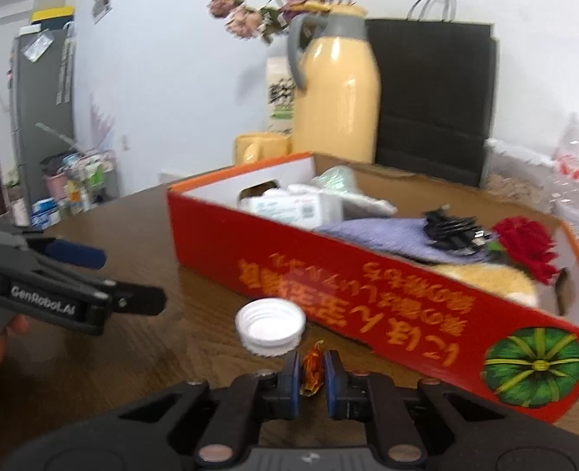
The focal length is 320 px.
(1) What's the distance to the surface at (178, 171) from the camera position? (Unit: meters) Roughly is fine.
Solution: Around 1.25 meters.
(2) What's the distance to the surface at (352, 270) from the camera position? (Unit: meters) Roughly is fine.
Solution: Around 0.17 meters.
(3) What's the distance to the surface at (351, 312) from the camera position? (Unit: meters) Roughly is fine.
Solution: Around 0.18 meters.
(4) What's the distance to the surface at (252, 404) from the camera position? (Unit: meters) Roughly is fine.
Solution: Around 0.07 meters.
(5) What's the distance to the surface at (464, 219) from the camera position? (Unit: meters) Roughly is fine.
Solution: Around 0.20 meters.
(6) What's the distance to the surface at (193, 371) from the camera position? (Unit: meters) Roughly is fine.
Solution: Around 0.17 meters.
